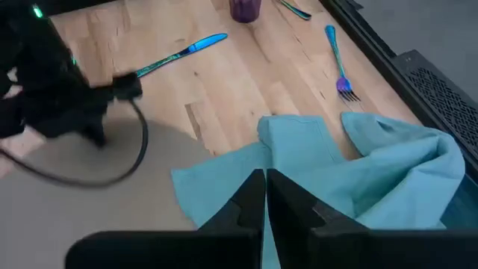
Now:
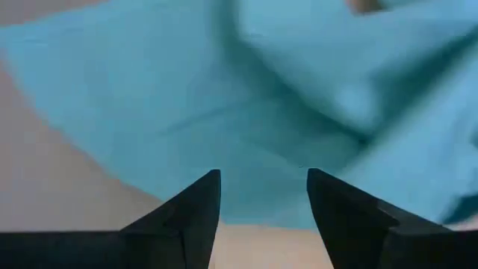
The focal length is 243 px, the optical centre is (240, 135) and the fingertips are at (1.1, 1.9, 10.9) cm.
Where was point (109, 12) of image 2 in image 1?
[218, 161]
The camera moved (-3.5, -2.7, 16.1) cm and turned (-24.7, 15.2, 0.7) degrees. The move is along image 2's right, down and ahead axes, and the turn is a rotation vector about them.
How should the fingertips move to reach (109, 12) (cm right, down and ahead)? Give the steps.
In image 1: (218, 161)
Lens distortion: small, but the point shifts too little to triangulate reliably
Estimated depth ≈ 17.2 cm
Right of the camera ≈ -9.4 cm
Down from the camera ≈ -8.9 cm
From the fingertips = (right, down, depth) - fingertips = (-9.4, -8.9, 17.2) - (1.1, 1.9, 10.9) = (-10.5, -10.8, 6.3) cm
Between the fingers? no
